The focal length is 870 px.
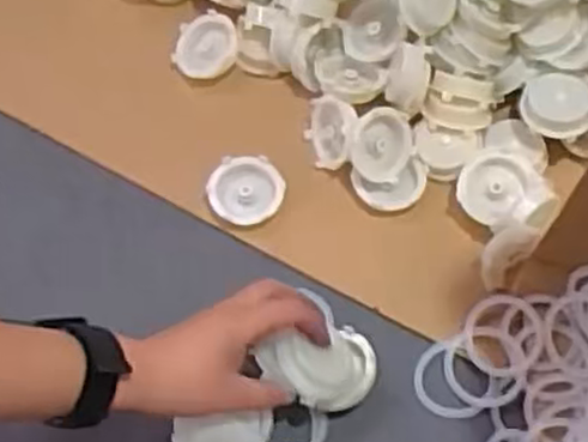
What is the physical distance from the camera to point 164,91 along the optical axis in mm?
741

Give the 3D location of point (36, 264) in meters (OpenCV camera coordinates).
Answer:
(-0.205, 0.034, 0.703)

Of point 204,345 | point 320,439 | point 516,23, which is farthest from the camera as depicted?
point 516,23

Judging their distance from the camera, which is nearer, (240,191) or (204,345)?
(204,345)

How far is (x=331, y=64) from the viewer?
729 mm

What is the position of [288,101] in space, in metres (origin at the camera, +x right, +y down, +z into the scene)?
(-0.005, -0.102, 0.737)

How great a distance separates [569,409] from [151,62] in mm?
438

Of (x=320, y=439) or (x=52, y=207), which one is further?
(x=52, y=207)

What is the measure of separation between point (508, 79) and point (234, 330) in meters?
0.325

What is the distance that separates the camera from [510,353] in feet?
2.070

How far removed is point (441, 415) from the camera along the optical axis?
0.630m

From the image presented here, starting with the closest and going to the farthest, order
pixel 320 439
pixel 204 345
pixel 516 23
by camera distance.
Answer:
pixel 204 345 < pixel 320 439 < pixel 516 23

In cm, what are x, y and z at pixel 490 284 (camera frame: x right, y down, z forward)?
(15.0, 4.8, 65.9)

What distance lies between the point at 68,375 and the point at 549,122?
39.9cm

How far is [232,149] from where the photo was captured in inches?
28.21

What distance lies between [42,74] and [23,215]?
5.25 inches

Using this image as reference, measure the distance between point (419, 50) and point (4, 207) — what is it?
35.3cm

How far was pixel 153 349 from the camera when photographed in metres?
0.529

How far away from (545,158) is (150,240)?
1.065ft

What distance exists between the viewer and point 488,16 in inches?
26.54

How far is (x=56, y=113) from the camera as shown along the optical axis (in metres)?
0.740

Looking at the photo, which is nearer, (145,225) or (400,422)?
(400,422)

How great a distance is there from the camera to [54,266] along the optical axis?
2.311 feet
